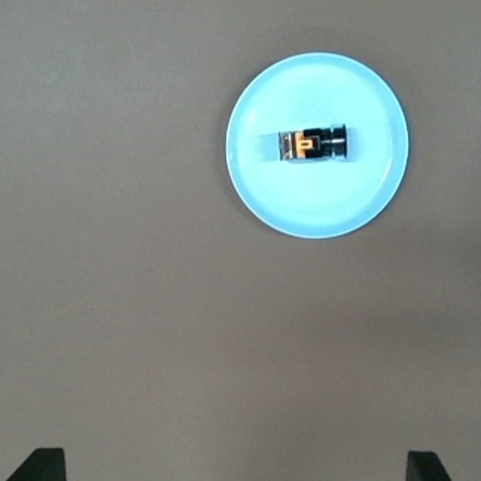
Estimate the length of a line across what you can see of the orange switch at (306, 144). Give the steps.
True size ≈ 6.9 cm
Opposite edges: (279, 147), (347, 141)
Size in the image = √((347 − 279)² + (147 − 141)²) = 68 px
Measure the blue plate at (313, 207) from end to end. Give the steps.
True size ≈ 18.7 cm
Opposite edges: (317, 52), (317, 239)
Size in the image = 239 − 52 = 187 px
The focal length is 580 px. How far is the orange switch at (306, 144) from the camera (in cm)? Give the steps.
Distance = focal length × true size / size in the image = 580 × 6.9 / 68 = 58.9 cm
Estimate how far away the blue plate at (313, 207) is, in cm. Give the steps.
Distance = focal length × true size / size in the image = 580 × 18.7 / 187 = 58.0 cm
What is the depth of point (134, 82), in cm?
59.2
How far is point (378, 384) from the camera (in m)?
0.659
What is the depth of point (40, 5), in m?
0.577
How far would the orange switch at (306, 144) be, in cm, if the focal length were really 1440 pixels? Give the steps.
Distance = focal length × true size / size in the image = 1440 × 6.9 / 68 = 146.1 cm
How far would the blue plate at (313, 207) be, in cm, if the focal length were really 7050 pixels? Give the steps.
Distance = focal length × true size / size in the image = 7050 × 18.7 / 187 = 705.0 cm
